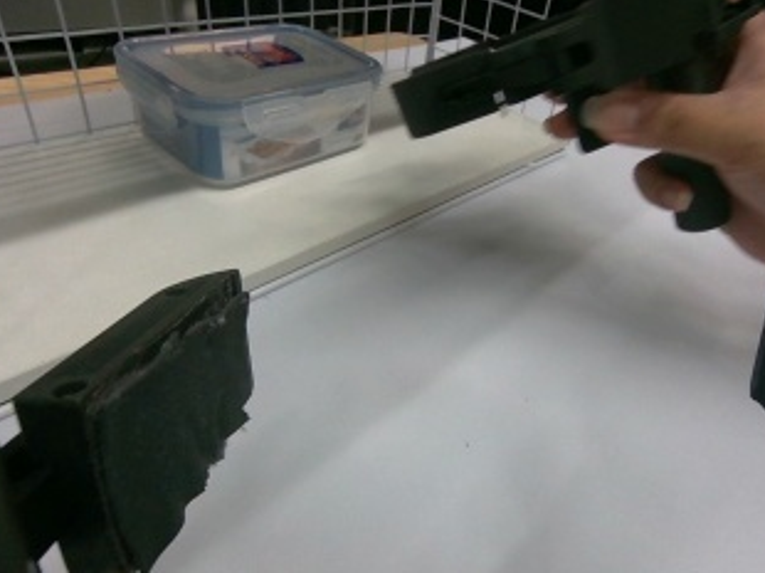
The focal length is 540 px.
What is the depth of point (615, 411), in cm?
22.7
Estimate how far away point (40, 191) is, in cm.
25.2
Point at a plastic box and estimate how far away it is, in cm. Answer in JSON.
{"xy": [250, 95], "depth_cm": 25.8}
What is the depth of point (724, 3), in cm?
18.6
